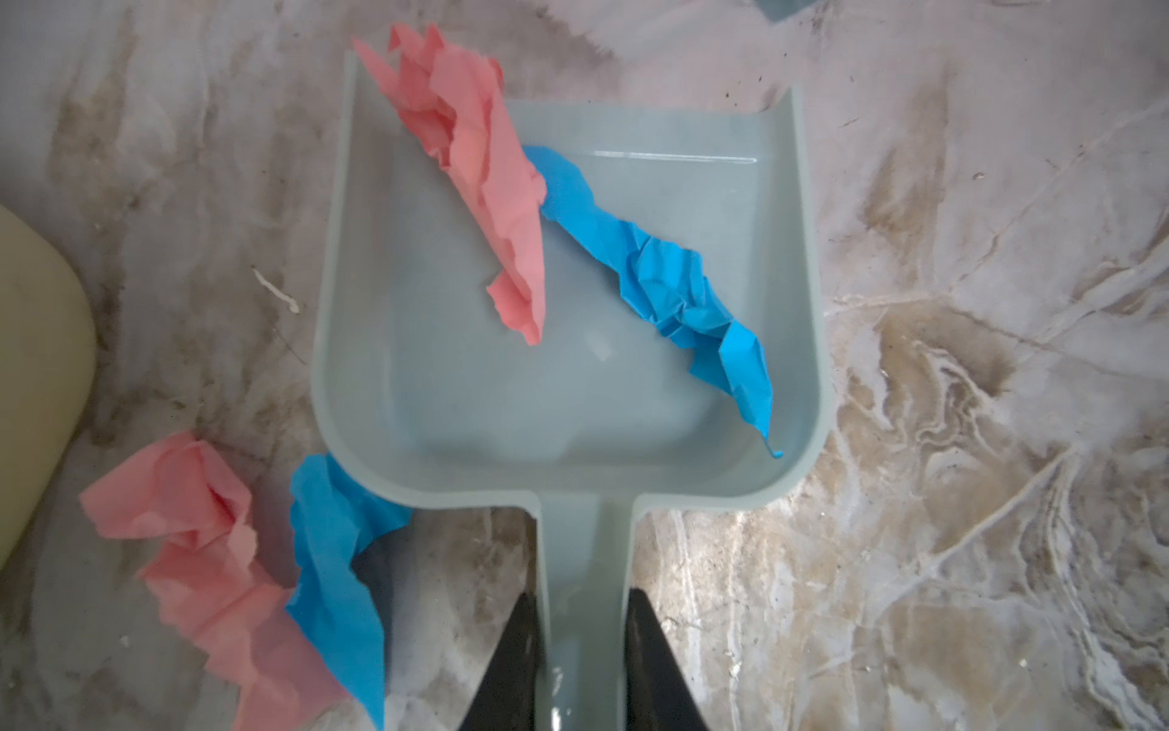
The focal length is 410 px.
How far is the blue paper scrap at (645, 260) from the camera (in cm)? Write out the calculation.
Real size ≈ 9.3 cm
Edge pixels: (538, 146), (773, 396)
Apparent size = √((773 − 538)² + (396 − 146)²) = 343 px
Distance = focal length × real size / apparent size = 410 × 9.3 / 343 = 11.1 cm
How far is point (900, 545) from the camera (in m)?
0.13
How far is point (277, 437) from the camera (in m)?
0.13
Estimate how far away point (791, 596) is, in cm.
12.9
